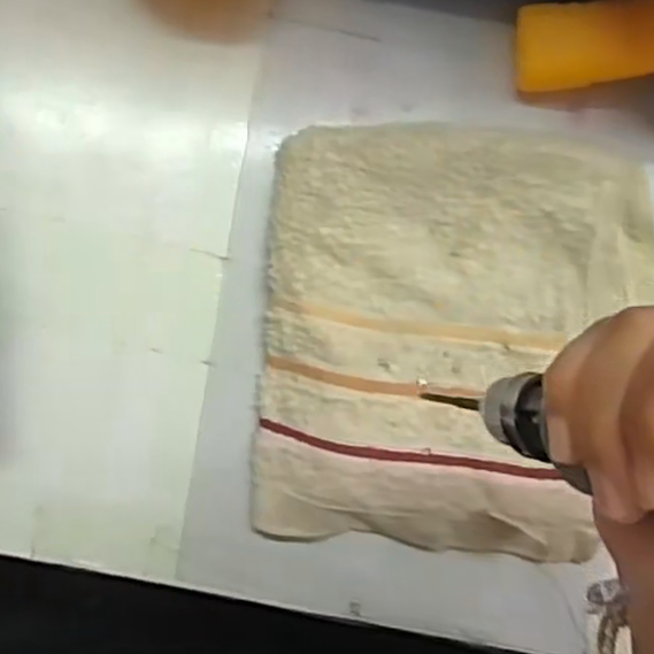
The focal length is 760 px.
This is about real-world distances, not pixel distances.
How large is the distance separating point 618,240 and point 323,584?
20.8 centimetres

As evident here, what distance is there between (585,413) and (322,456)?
175mm

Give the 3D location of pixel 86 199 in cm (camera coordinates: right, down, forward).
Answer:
(-11.9, -6.2, 36.1)

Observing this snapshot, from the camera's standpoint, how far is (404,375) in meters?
0.38

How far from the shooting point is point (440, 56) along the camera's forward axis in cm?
39.3

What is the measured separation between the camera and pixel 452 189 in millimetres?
371

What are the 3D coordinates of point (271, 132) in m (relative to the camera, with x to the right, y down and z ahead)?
(-0.028, -0.099, 0.381)

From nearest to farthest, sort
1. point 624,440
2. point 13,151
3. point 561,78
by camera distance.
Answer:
1. point 624,440
2. point 13,151
3. point 561,78

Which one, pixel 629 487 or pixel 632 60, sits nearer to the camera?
pixel 629 487

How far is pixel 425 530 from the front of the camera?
37.5cm

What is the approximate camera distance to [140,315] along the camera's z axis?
0.37 m

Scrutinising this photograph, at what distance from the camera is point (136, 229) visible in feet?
1.20

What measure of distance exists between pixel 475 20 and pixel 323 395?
206mm

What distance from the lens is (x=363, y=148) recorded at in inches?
14.00

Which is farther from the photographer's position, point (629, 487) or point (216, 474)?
point (216, 474)

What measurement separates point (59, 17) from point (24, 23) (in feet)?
0.06

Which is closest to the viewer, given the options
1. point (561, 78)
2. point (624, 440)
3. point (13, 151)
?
point (624, 440)

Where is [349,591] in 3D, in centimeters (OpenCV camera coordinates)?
(0.6, 11.4, 39.1)

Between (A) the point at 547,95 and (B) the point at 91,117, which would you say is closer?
(B) the point at 91,117

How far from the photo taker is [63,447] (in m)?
0.37

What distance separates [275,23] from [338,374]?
17.7cm

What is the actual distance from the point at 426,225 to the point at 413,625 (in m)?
0.18

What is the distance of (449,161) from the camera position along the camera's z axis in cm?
36.3
